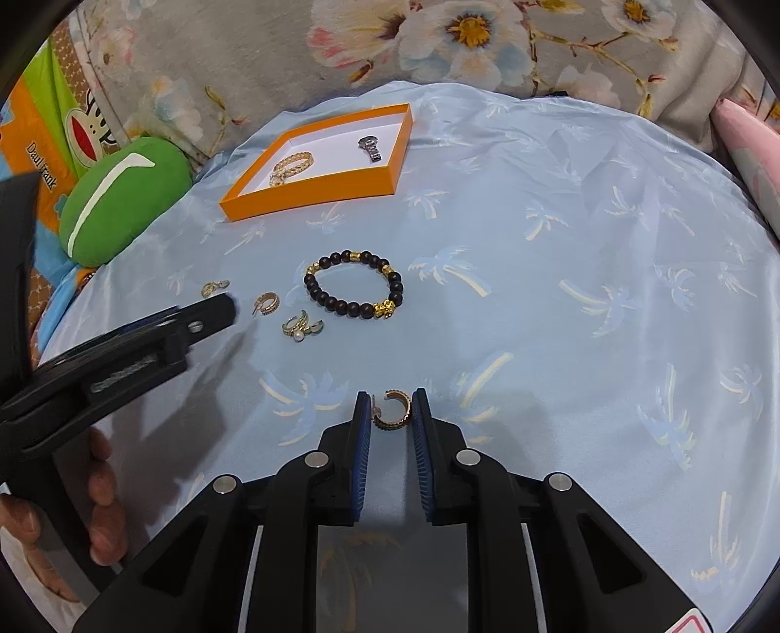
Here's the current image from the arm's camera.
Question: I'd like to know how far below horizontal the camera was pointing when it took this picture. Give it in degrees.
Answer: 47

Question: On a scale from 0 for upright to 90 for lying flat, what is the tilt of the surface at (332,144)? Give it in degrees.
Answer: 82

